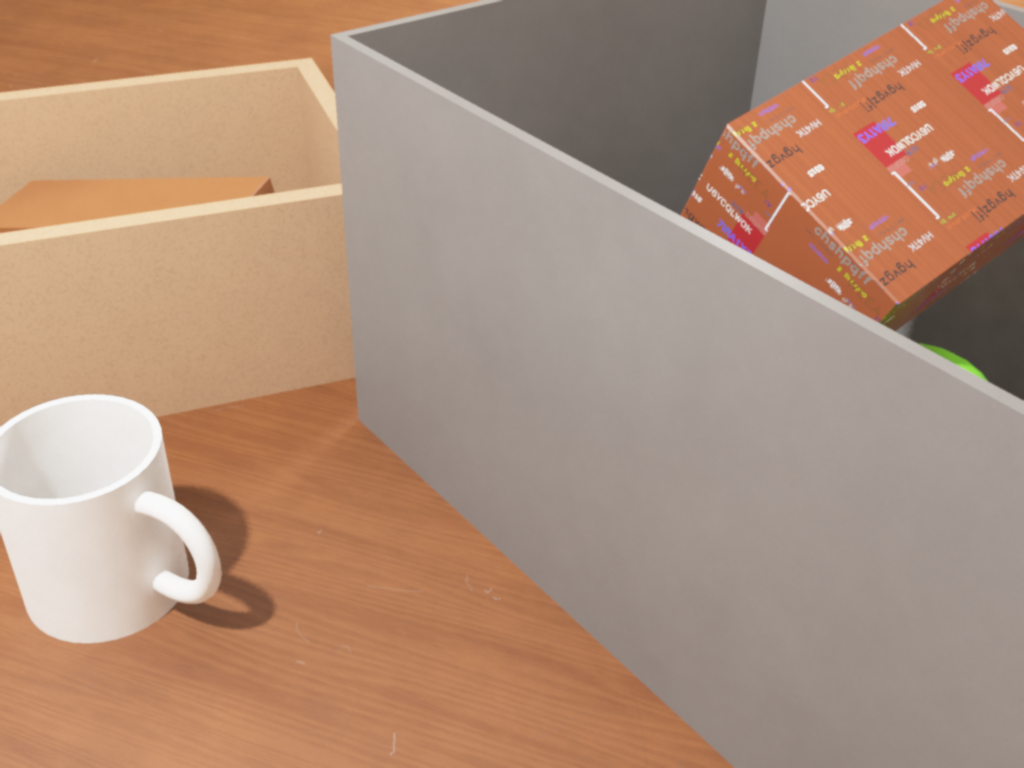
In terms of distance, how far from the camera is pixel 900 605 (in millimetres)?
358

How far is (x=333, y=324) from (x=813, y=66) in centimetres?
31.9

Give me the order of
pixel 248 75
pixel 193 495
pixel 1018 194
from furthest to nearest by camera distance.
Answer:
pixel 248 75
pixel 193 495
pixel 1018 194

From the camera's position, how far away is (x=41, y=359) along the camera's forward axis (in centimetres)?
59.8

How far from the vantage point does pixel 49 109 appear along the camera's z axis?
71.2 centimetres

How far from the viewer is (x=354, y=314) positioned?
1.971ft

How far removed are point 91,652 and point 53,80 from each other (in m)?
0.698

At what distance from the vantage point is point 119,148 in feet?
2.432

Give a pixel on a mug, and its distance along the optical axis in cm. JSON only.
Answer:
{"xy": [105, 534], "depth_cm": 47.9}

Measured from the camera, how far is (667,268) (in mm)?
389

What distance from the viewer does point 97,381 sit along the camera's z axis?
618 mm

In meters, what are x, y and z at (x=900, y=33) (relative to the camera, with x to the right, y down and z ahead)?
(0.167, -0.150, 0.491)

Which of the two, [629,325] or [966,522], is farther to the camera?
[629,325]

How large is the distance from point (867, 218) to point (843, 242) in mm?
17

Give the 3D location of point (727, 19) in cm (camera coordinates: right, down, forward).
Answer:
(12.6, -21.3, 67.0)

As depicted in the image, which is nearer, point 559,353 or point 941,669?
point 941,669

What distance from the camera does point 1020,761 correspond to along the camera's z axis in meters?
0.342

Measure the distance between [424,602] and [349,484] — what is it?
9.4 centimetres
